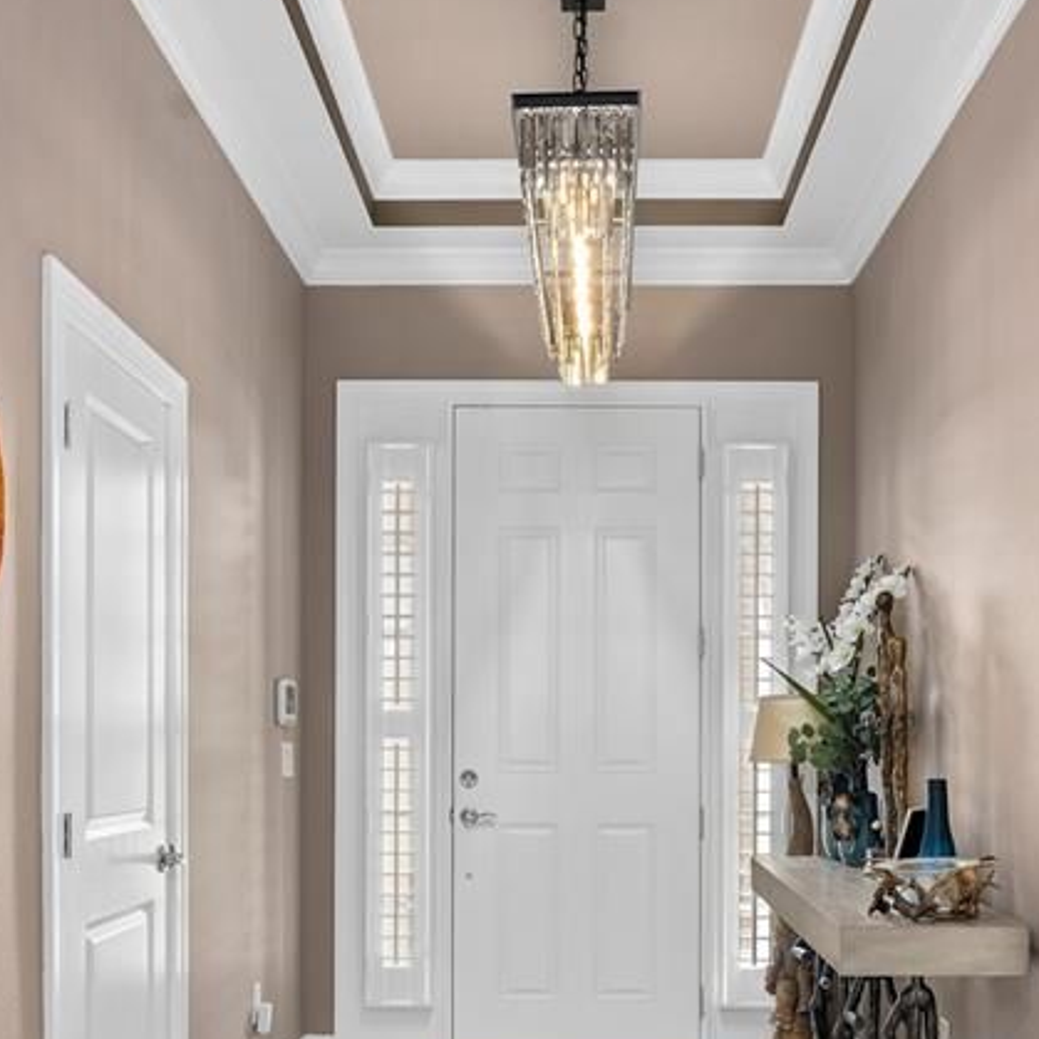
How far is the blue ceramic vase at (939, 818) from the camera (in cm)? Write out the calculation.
Edge pixels: (937, 777), (937, 859)
Physical size ≈ 19.7 cm
Size in the image = 859 - 777 = 82 px
Focal length ≈ 1400 px
Depth = focal length · physical size / size in the image = 1400 · 19.7 / 82 = 336.3 cm
